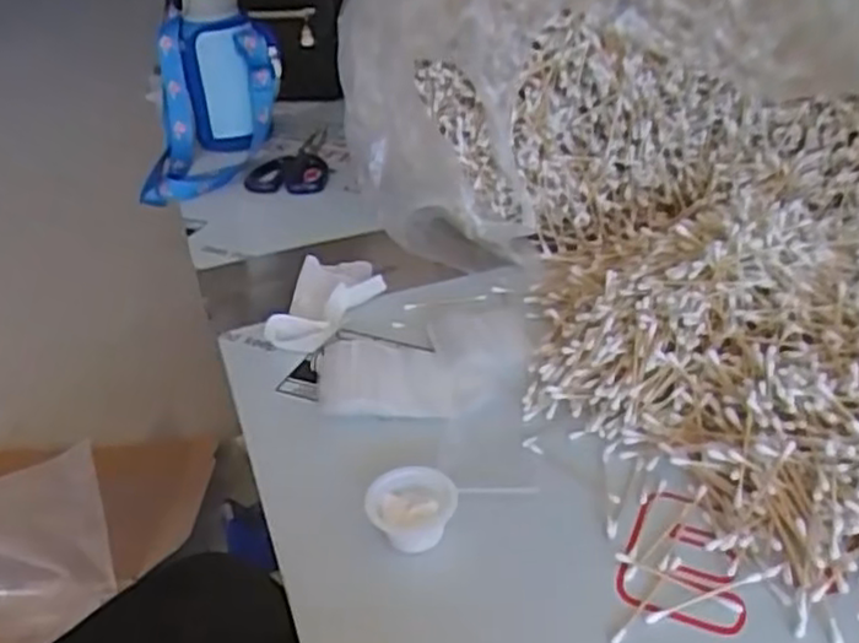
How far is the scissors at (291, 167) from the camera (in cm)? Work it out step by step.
Opposite edges: (243, 184), (327, 134)
Real span across the line of sight ≈ 11.5 cm
Span in the image = √((327 - 243)² + (184 - 134)²) = 98 px
Focal length ≈ 840 px
Depth = focal length × real span / span in the image = 840 × 11.5 / 98 = 98.6 cm
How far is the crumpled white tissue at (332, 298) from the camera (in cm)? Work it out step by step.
Opposite edges: (272, 345), (368, 261)
Real span across the line of sight ≈ 10.9 cm
Span in the image = √((368 - 272)² + (345 - 261)²) = 128 px
Depth = focal length × real span / span in the image = 840 × 10.9 / 128 = 71.5 cm
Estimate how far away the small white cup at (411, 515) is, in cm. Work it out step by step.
Opposite edges: (364, 504), (457, 504)
Real span across the line of sight ≈ 5.7 cm
Span in the image = 457 - 364 = 93 px
Depth = focal length × real span / span in the image = 840 × 5.7 / 93 = 51.5 cm
